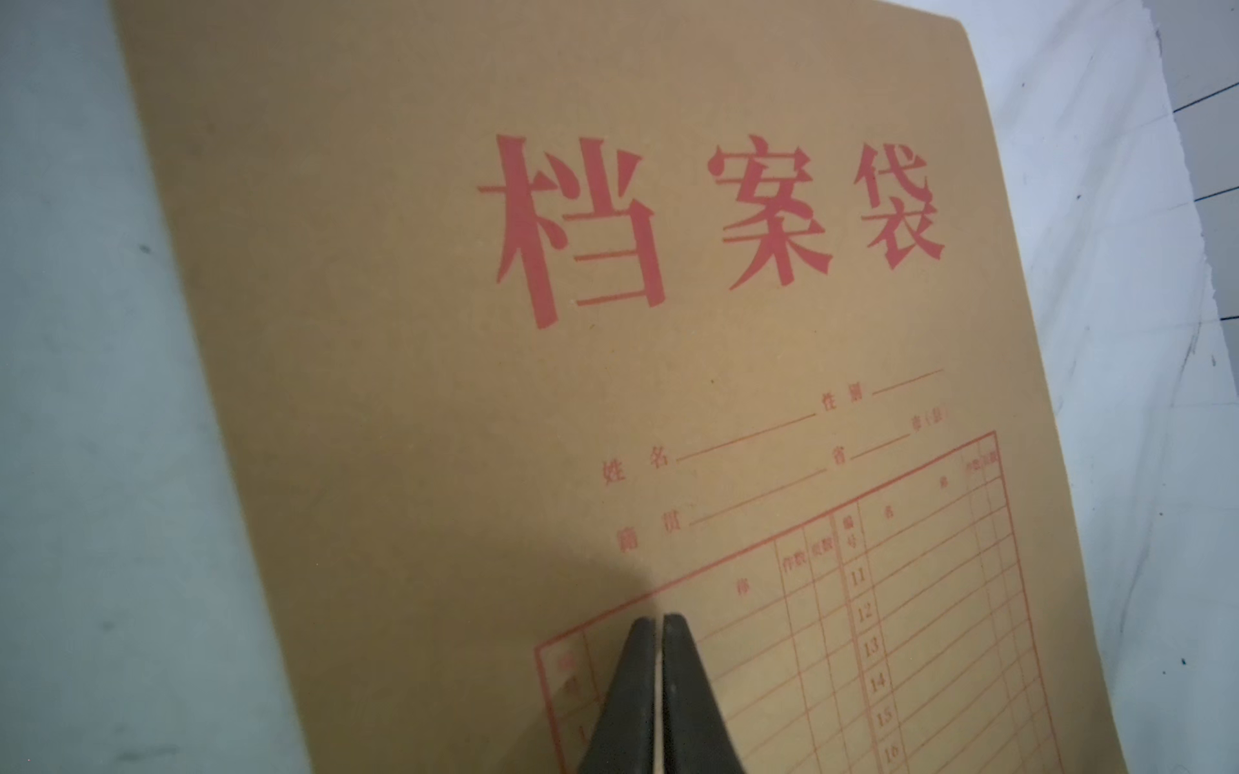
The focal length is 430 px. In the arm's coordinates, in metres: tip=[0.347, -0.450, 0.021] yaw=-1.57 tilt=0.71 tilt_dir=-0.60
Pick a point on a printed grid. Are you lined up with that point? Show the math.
Printed grid: at (828, 622)
Where the gripper would land, going straight down: (640, 633)
Gap right in the image ~ 0.055 m
Gap up in the image ~ -0.006 m (as if seen from straight overhead; perspective puts the point's pixel above the landing spot)
Image right, in the arm's axes = (cos(yaw), sin(yaw)) = (cos(-1.57), sin(-1.57)) = (0.001, -1.000)
Image up, in the arm's axes = (-sin(yaw), cos(yaw)) = (1.000, 0.001)
Move = gap right * image right + gap up * image up = 0.055 * (0.001, -1.000) + (-0.006) * (1.000, 0.001) = (-0.006, -0.055) m
Goal = tip + move = (0.347, -0.450) + (-0.006, -0.055) = (0.341, -0.505) m
Length of the move = sqrt((-0.006)**2 + (-0.055)**2) = 0.055 m
Lined up (within 0.02 m)? 0.055 >= 0.02, so no
